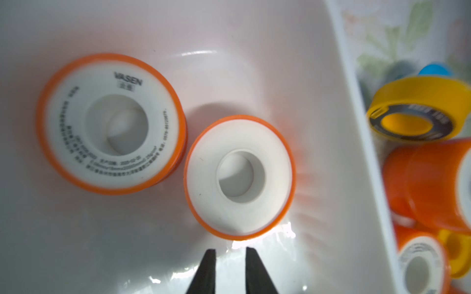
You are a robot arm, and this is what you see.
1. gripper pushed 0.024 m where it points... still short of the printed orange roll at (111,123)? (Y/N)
Y
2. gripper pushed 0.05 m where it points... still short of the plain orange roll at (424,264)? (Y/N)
N
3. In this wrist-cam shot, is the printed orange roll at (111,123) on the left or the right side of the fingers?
Left
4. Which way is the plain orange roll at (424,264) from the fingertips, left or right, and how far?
Right: 17.5 cm
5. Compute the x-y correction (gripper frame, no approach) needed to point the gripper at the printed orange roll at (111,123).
Left: 7.4 cm; up: 5.9 cm
